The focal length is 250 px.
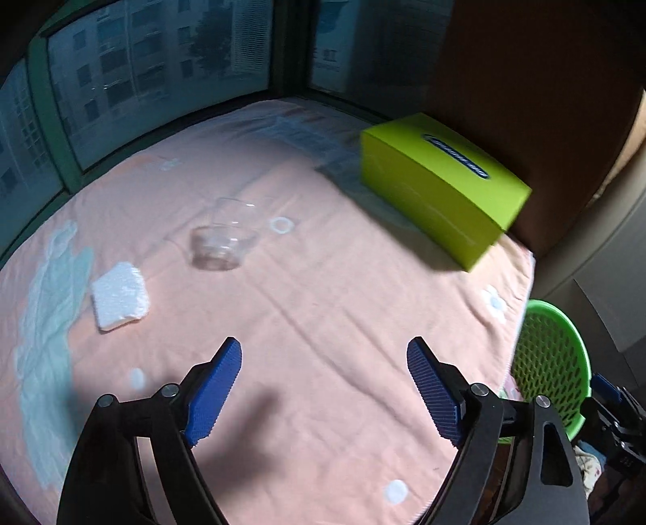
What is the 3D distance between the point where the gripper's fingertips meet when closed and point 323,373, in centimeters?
8.2

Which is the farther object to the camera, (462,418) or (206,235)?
(206,235)

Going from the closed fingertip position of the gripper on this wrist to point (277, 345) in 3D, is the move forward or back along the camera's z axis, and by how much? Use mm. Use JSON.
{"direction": "forward", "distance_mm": 77}

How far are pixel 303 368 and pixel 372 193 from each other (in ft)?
0.827

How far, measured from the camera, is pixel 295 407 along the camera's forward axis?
17.9cm

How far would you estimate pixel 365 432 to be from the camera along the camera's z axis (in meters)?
0.170

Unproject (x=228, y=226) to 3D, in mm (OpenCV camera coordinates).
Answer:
(-111, -58, 278)

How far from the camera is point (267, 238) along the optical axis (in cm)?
27.3

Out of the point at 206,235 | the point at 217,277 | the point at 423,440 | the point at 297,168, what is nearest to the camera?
the point at 423,440

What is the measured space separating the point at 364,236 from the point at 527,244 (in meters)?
0.296

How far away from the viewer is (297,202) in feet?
1.015

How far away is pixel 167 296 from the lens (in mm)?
221

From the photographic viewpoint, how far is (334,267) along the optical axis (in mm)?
257

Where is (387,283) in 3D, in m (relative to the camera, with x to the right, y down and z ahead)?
(0.067, 0.009, 0.251)

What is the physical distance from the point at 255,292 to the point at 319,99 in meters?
0.597

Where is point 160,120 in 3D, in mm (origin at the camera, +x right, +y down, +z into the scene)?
(-385, -367, 412)

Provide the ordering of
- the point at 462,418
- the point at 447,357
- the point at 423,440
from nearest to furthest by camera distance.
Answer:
the point at 462,418
the point at 423,440
the point at 447,357

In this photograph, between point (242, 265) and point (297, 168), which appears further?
point (297, 168)

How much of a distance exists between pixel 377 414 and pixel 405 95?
646 mm

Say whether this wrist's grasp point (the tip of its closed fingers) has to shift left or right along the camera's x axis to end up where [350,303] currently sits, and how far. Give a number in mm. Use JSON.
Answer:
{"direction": "right", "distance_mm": 27}

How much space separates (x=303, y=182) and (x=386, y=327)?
0.227 meters

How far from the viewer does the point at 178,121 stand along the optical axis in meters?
0.443

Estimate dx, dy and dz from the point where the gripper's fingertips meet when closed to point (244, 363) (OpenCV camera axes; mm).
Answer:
(-66, 41, 65)

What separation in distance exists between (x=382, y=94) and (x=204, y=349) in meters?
0.692

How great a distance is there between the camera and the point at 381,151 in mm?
274

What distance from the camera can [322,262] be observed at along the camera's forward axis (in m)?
0.260

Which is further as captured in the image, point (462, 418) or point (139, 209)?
point (139, 209)
